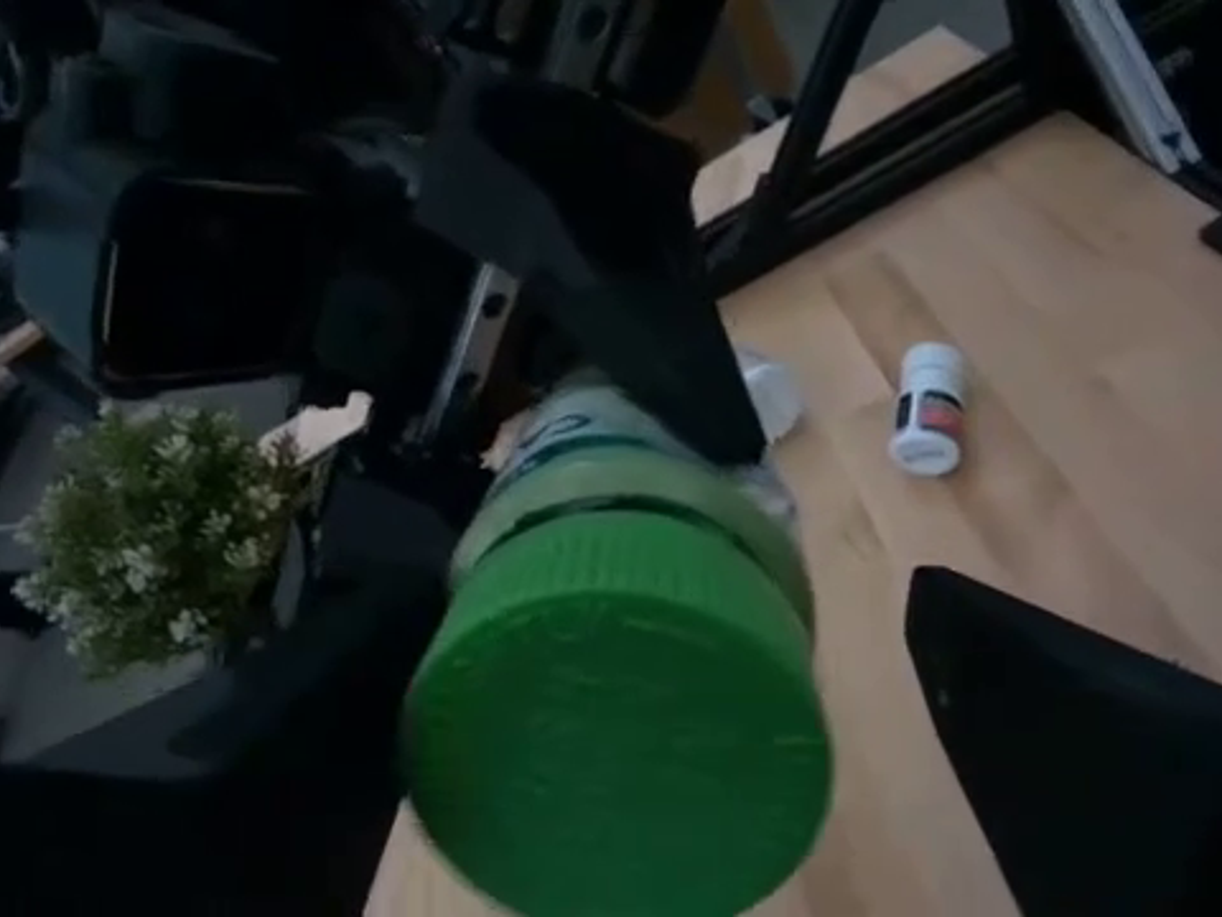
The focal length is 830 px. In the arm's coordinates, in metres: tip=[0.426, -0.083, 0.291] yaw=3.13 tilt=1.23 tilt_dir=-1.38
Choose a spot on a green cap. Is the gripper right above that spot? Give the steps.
Green cap: at (617, 747)
Going straight down, the gripper lands at: (691, 610)
Gap right in the picture ≈ -0.001 m
Gap up in the picture ≈ -0.028 m
Picture right, in the arm's axes = (cos(yaw), sin(yaw)) = (cos(3.13), sin(3.13)) = (-1.000, 0.012)
Picture up, in the arm's axes = (-sin(yaw), cos(yaw)) = (-0.012, -1.000)
Move = gap right × picture right + gap up × picture up = -0.001 × (-1.000, 0.012) + (-0.028) × (-0.012, -1.000) = (0.001, 0.028) m
Target = tip + move = (0.426, -0.083) + (0.001, 0.028) = (0.427, -0.055) m
Distance to move = √(0.001² + 0.028²) = 0.028 m
Lined up (within 0.02 m)? 0.028 ≥ 0.02, so no
